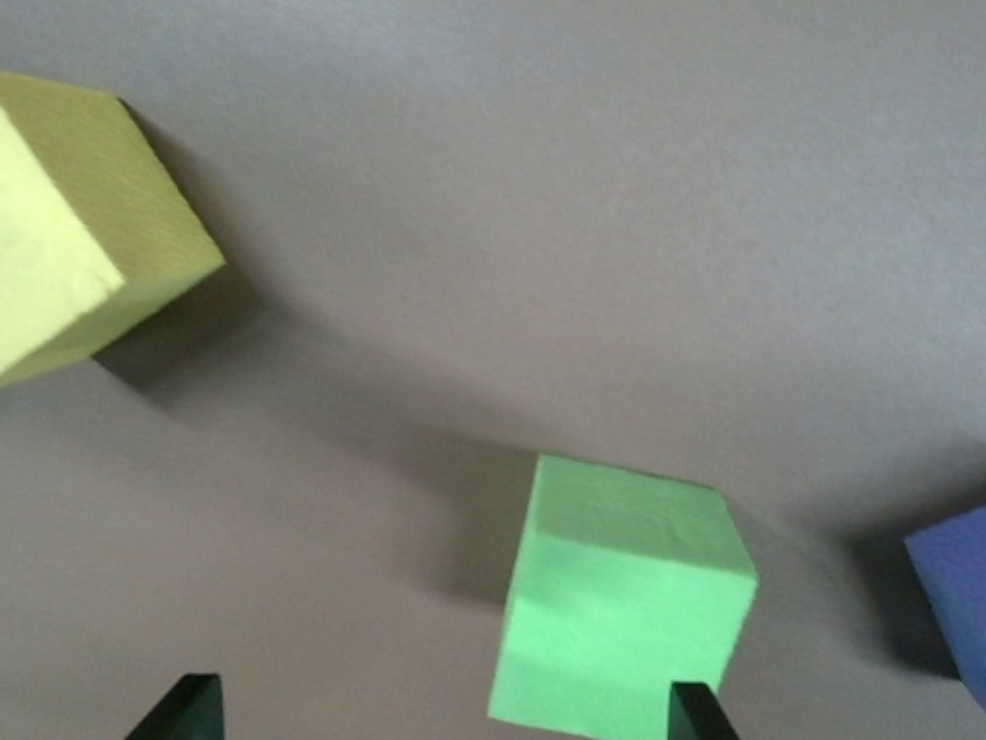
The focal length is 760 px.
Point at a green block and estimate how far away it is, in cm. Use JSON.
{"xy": [633, 586], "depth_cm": 19.8}
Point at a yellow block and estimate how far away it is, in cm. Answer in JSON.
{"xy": [30, 229], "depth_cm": 18.6}
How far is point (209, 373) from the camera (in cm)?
25.7
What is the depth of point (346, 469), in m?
0.26
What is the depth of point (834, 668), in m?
0.26
